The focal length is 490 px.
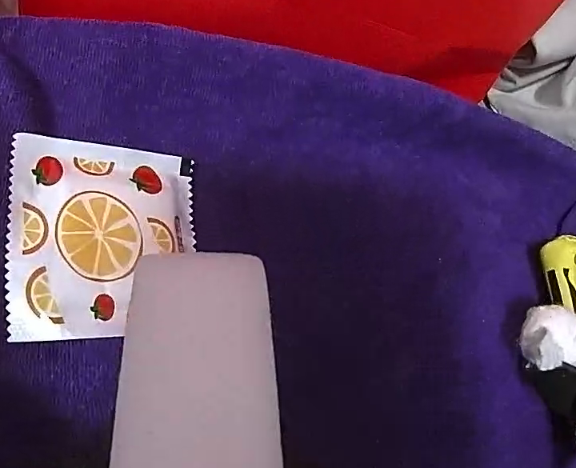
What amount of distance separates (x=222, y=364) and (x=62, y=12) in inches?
6.15

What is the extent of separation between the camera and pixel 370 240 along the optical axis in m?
0.195

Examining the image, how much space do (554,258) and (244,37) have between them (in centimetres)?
16.9

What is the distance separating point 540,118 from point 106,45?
0.802 ft

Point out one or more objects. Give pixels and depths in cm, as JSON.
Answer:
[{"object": "fruit-print sachet", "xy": [94, 234], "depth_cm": 13.6}, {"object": "purple towel", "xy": [348, 242], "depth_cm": 18.9}, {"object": "twisted white tissue", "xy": [556, 338], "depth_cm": 16.7}]

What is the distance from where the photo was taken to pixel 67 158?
0.141 metres

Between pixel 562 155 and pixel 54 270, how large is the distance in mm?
262

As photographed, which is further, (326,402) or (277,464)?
(326,402)

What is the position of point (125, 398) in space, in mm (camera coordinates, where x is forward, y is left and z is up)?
(82, 29, -30)

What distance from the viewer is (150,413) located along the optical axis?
0.081m

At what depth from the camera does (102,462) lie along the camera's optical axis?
0.083 metres

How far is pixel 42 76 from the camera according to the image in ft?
0.470

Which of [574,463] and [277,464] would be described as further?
[574,463]

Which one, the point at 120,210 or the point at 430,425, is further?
the point at 430,425

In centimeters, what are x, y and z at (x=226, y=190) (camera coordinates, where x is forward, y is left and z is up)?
(17.6, 2.2, 1.6)

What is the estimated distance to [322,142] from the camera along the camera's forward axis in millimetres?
201

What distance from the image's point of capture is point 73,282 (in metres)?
0.127

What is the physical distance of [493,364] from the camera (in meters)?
0.192
